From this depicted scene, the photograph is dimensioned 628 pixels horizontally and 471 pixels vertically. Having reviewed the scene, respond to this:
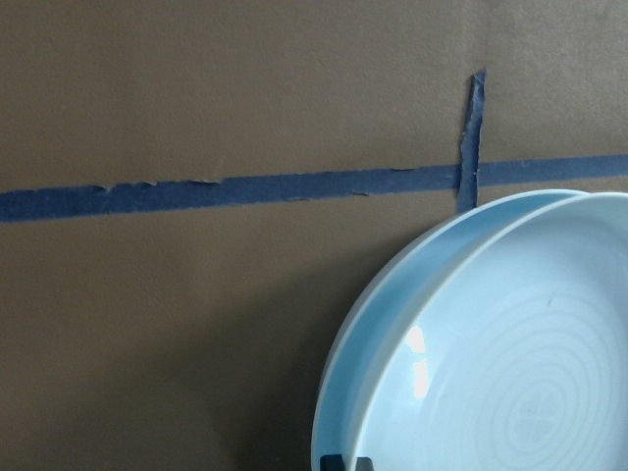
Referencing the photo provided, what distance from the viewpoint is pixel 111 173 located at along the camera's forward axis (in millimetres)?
144

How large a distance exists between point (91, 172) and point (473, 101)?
0.137 metres

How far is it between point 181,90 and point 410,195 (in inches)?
3.54

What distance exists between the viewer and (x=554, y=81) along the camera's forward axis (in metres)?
0.185

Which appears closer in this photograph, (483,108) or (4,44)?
(4,44)

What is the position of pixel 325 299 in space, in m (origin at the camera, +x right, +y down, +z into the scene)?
(0.004, 0.021, 0.176)

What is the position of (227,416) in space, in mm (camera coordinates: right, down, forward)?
(-33, 65, 174)

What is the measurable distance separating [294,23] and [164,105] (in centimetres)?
5.0

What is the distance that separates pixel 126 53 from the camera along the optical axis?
0.452 feet

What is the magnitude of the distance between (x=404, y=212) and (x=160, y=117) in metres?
0.093

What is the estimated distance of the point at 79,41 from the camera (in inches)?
5.26

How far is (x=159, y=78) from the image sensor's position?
0.466ft

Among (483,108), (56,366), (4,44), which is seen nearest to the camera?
(4,44)

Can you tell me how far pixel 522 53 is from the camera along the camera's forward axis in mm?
178

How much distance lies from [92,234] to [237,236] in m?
0.046

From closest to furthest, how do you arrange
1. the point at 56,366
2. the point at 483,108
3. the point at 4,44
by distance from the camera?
the point at 4,44
the point at 56,366
the point at 483,108

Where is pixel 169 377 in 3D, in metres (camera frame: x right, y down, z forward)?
(-0.051, 0.047, 0.165)

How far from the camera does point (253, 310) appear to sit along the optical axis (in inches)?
6.62

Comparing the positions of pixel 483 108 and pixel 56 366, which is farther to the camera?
pixel 483 108

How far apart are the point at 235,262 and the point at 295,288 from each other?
0.081 ft

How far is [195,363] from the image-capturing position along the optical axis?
0.166 metres

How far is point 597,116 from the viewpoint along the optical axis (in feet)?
0.639

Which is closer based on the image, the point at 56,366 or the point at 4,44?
the point at 4,44
